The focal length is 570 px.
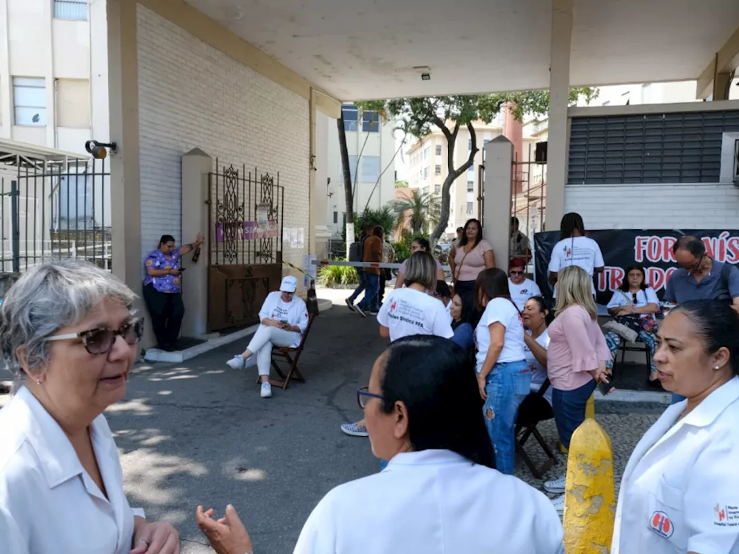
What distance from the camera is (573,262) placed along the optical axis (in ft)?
20.7

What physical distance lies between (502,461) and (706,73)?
455 inches

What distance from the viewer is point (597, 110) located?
7.02m

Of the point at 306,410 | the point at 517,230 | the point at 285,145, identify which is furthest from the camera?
the point at 285,145

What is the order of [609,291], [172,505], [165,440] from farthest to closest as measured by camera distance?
[609,291] → [165,440] → [172,505]

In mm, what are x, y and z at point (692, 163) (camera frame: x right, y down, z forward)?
(3933, -1388, 6895)

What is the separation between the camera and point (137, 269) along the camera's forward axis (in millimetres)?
7709

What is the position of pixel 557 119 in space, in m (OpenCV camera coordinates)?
(2.36, -1.98, 7.12)

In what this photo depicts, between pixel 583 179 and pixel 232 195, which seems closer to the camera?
pixel 583 179

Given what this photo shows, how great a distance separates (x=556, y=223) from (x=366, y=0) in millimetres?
4292

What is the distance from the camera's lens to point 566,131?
7.12 metres

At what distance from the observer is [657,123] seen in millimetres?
6976

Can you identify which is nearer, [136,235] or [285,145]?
[136,235]

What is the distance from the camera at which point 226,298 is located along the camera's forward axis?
9.22m

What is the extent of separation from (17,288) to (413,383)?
1.04m

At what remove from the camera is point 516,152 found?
7.92 metres

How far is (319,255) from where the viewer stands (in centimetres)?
1491

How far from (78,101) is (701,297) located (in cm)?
2260

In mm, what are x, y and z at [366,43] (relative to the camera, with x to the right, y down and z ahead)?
(-62, -4174, 10181)

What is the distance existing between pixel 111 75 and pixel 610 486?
7248mm

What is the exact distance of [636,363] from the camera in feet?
24.3

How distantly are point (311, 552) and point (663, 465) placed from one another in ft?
4.11

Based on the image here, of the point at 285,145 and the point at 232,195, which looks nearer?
the point at 232,195
